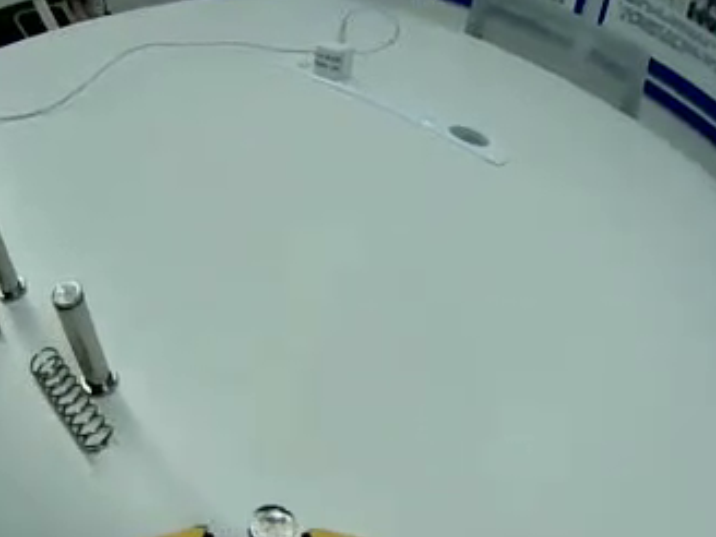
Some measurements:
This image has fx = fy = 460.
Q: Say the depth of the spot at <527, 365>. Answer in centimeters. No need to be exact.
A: Estimated at 23cm.
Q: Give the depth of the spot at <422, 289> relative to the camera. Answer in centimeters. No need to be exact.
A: 26cm, roughly.
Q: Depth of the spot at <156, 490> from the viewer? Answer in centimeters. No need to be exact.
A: Somewhere near 14cm.
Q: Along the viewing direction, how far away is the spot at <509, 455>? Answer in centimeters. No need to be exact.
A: Roughly 19cm.
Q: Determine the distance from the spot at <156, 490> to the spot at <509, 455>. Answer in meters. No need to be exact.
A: Best guess: 0.15m.
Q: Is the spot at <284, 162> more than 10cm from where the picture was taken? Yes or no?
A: Yes
